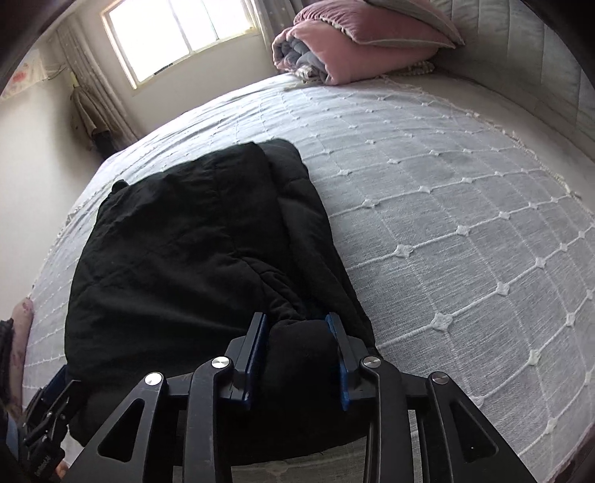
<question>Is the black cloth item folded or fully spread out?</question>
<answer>Folded</answer>
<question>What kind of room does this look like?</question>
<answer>A bedroom</answer>
<question>Give the depth of the black coat @ (193, 242) relative to the camera.</question>
<answer>14.8 cm</answer>
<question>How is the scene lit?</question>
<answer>Daylight comes in through a bright, overexposed window at the back of the room.</answer>
